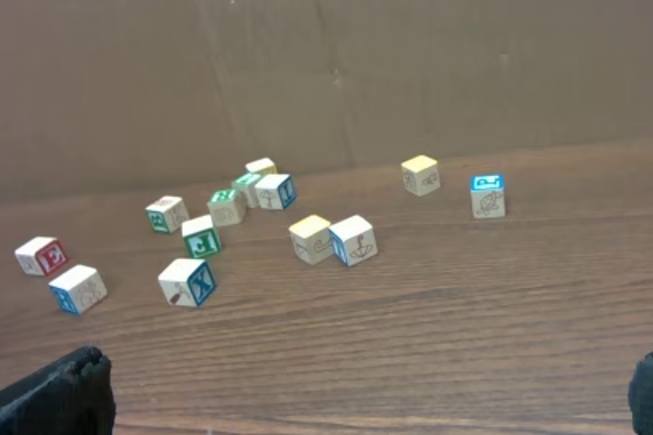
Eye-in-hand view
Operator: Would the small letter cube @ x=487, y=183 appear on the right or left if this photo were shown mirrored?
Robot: left
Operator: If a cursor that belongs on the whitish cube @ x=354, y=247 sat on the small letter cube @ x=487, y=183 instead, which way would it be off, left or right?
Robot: right
